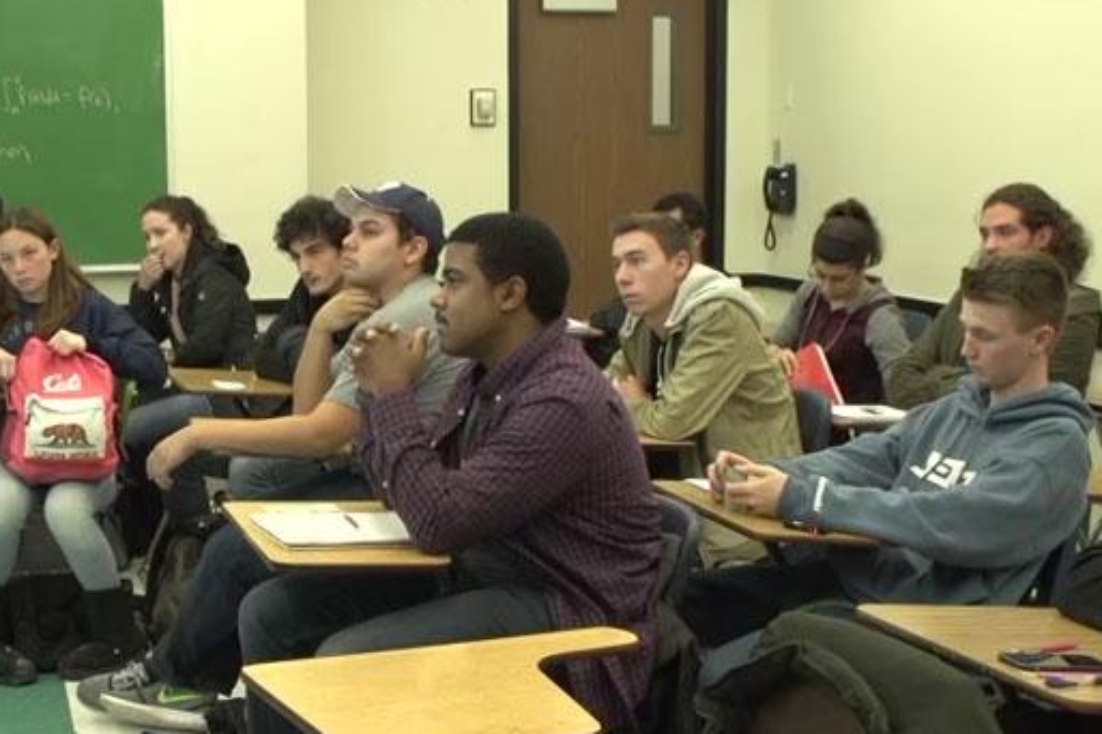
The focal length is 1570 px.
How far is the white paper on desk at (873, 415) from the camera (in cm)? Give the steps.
Opposite edges: (831, 413), (906, 414)
True span ≈ 18.1 cm
Span in pixels = √((906 − 831)² + (414 − 413)²) = 75 px
Distance = focal length × true span / span in pixels = 1570 × 18.1 / 75 = 378.9 cm
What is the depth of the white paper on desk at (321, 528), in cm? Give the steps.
Opposite edges: (262, 529), (405, 525)
True span ≈ 24.1 cm
Span in pixels = √((405 − 262)² + (529 − 525)²) = 143 px
Distance = focal length × true span / span in pixels = 1570 × 24.1 / 143 = 264.6 cm
